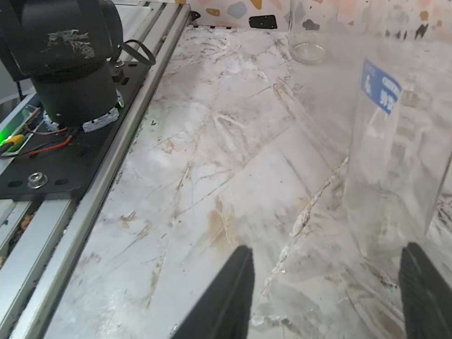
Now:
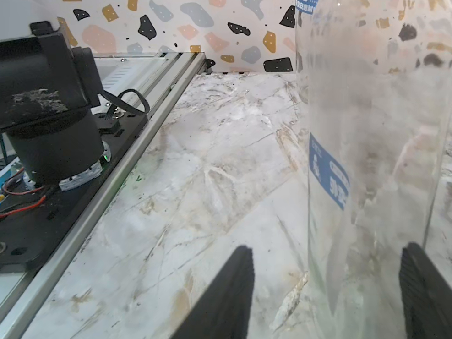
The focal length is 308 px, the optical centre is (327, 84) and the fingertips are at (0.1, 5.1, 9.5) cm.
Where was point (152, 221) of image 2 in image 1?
[175, 158]
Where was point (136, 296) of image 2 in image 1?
[176, 215]
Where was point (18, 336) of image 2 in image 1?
[80, 246]
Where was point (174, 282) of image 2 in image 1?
[206, 205]
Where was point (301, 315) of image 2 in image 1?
[312, 226]
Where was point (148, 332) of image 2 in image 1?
[193, 240]
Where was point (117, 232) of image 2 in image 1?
[145, 168]
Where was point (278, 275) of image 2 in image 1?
[291, 199]
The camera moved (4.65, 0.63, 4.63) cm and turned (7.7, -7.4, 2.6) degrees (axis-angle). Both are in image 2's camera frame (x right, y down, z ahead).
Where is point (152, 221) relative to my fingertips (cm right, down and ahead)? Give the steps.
Same point in image 1: (175, 158)
Lens distortion: small
Corrected for the turn = (175, 158) rotated by (-7.7, 7.4, -2.6) degrees = (221, 204)
Parallax in x = 221 − 152 = 69 px
Pixels from centre = 221 − 327 = -106 px
Depth = (focal length × move right − pixels from centre × move ahead) ÷ parallax = (308 × 4.65 − (-106) × 4.63) ÷ 69 = (1432.2 − (-490.78)) ÷ 69 = 1922.98 ÷ 69 = 27.9 cm
Right of the camera ≈ -15.9 cm
Down from the camera ≈ 11.5 cm
Offset = (right, down, depth) − fingertips = (-15.9, 11.5, 27.9) − (0.1, 5.1, 9.5) = (-16.0, 6.4, 18.4) cm
Would the fingertips close on that exact spot? no
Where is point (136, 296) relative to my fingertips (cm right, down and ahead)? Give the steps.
Same point in image 1: (176, 215)
Lens distortion: small
Corrected for the turn = (176, 215) rotated by (-7.7, 7.4, -2.6) degrees = (221, 265)
Parallax in x = 221 − 136 = 85 px
Pixels from centre = 221 − 327 = -106 px
Depth = (focal length × move right − pixels from centre × move ahead) ÷ parallax = (308 × 4.65 − (-106) × 4.63) ÷ 85 = (1432.2 − (-490.78)) ÷ 85 = 1922.98 ÷ 85 = 22.6 cm
Right of the camera ≈ -14.1 cm
Down from the camera ≈ 14.5 cm
Offset = (right, down, depth) − fingertips = (-14.1, 14.5, 22.6) − (0.1, 5.1, 9.5) = (-14.2, 9.4, 13.1) cm
Would the fingertips close on that exact spot? no
